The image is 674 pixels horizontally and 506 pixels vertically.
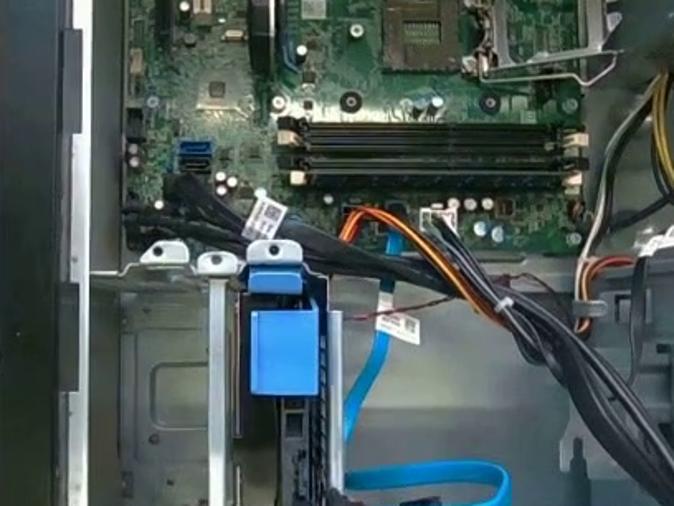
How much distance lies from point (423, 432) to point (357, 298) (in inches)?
3.34

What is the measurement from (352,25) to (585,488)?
0.282 metres

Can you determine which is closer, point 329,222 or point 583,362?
point 583,362

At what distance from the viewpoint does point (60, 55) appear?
0.188m

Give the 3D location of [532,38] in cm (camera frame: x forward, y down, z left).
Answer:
(37.1, -11.5, -10.5)

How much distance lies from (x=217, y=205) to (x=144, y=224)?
42mm

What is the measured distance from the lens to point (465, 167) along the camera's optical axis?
351mm

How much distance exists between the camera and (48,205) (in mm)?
181

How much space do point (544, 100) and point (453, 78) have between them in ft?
0.165

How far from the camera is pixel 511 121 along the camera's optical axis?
367mm

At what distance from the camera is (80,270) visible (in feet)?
0.612

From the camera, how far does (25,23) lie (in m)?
0.186

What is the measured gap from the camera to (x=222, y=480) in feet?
0.648

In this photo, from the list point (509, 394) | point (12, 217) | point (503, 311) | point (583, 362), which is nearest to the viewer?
point (12, 217)

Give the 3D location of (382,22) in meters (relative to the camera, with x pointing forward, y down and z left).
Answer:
(0.363, -0.124, -0.024)

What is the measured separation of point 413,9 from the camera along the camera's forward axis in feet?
1.199

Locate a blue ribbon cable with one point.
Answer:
[484, 505]
